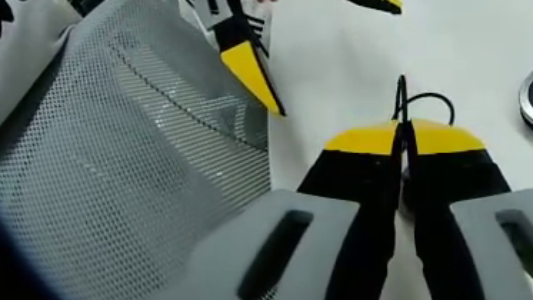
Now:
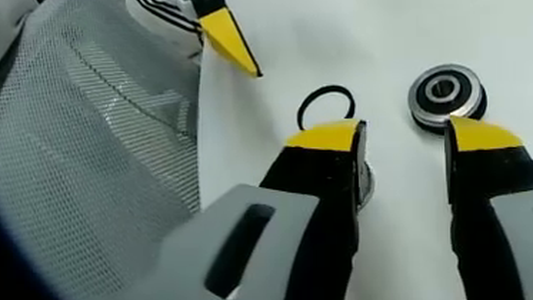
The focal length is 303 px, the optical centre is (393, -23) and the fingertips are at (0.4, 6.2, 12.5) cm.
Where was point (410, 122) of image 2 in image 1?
[519, 123]
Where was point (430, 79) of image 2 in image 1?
out of view
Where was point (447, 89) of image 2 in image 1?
out of view
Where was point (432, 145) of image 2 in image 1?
out of view
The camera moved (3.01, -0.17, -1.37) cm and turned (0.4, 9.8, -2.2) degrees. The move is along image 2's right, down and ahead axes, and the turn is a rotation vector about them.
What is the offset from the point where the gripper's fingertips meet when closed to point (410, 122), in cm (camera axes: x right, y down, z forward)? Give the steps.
Match in image 1: (519, 123)
Lens distortion: too large to triangulate
Estimated depth ≈ 16.7 cm
Right of the camera ≈ 1.0 cm
Down from the camera ≈ 8.7 cm
Offset = (right, down, depth) - fingertips = (1.0, 8.7, 16.7) - (0.4, 6.2, 12.5) = (0.6, 2.5, 4.2) cm
Is that point where the fingertips would close? no
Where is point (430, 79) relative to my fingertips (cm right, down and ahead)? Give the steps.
Match in image 1: out of view, so can't triangulate
Estimated depth ≈ 16.9 cm
Right of the camera ≈ 2.2 cm
Down from the camera ≈ 5.9 cm
Offset = (right, down, depth) - fingertips = (2.2, 5.9, 16.9) - (0.4, 6.2, 12.5) = (1.8, -0.3, 4.4) cm
Is that point where the fingertips would close? no
